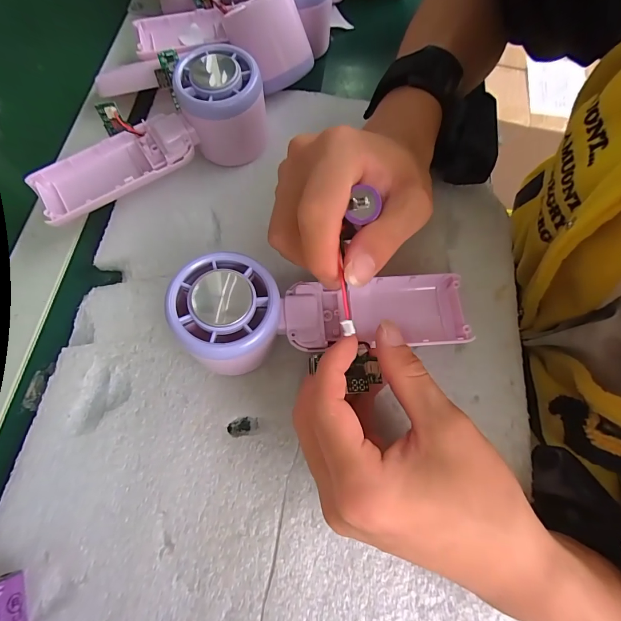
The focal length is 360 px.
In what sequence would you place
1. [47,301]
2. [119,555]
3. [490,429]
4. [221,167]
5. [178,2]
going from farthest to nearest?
[178,2], [221,167], [47,301], [490,429], [119,555]

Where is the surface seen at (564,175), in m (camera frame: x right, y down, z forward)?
(0.152, -0.081, 0.216)

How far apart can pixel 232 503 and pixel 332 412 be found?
8.9cm

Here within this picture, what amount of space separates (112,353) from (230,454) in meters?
0.095

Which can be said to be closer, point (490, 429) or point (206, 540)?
point (206, 540)

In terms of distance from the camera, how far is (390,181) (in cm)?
17.3

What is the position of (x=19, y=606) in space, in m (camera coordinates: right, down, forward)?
(-0.131, 0.133, 0.162)

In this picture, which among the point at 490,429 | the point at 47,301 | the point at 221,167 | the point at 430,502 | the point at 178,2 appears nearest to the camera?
the point at 430,502

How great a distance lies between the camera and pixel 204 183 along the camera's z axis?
0.267m

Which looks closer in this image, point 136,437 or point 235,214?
point 136,437

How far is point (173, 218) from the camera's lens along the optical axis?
0.832 ft

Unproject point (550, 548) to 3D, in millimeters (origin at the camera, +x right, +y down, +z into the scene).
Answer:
(96, 96, 144)

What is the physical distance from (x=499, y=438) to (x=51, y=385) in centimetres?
26.2

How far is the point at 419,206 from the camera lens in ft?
0.560

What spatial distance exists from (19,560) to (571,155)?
36.8 cm

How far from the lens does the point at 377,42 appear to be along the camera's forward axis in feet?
1.163

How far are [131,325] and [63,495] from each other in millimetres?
96

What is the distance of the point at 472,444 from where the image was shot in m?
0.151

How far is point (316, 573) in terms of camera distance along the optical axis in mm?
180

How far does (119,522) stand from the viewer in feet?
0.607

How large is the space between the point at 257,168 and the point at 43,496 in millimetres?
241

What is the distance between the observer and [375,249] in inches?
6.34

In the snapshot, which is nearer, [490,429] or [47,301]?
[490,429]
